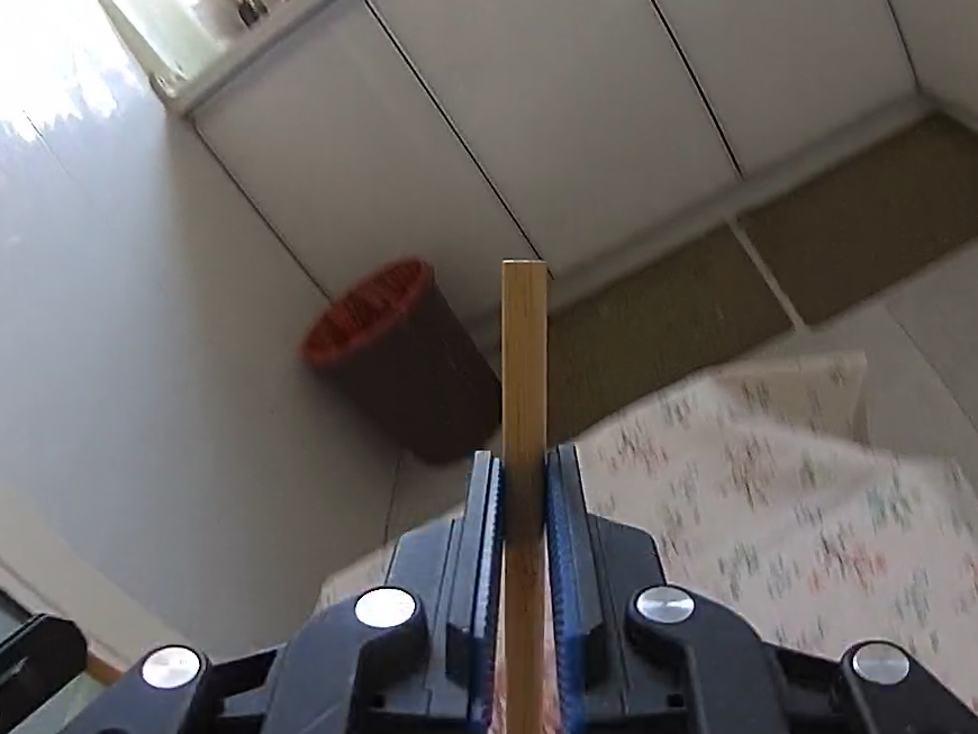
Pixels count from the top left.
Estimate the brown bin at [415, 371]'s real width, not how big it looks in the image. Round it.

0.24 m

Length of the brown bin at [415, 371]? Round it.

0.37 m

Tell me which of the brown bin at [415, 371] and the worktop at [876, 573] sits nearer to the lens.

the worktop

